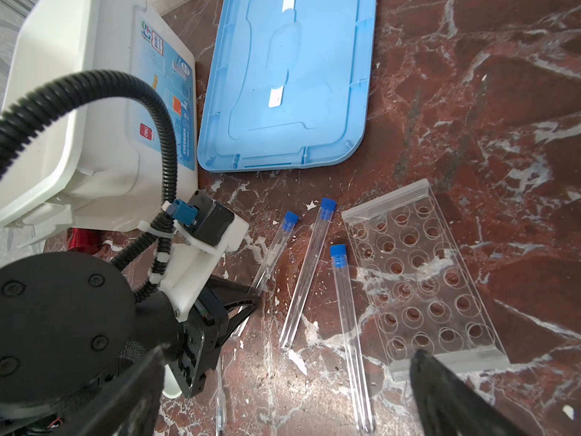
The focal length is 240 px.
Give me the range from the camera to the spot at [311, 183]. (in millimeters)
roughly 292 mm
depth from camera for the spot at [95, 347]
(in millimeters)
roughly 105 mm
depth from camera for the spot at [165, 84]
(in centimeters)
roughly 34.5 cm
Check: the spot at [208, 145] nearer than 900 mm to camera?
yes
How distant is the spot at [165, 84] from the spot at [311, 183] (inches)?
roughly 9.9 in
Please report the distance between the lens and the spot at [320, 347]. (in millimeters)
roughly 251 mm
